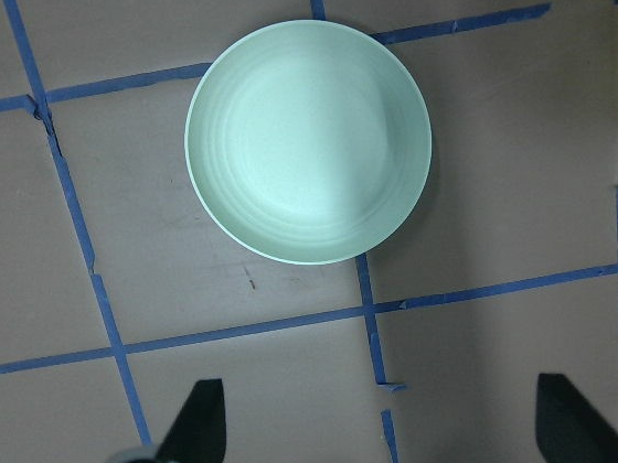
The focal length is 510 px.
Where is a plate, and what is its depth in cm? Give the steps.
Location: (308, 142)
Endpoints: (184, 142), (430, 142)
Apparent span = 430 − 184 = 246 px
Real span ≈ 19.9 cm
Depth = focal length × real span / apparent span = 510 × 19.9 / 246 = 41.3 cm
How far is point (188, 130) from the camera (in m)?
0.405
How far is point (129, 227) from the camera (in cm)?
45.5
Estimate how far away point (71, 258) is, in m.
0.461
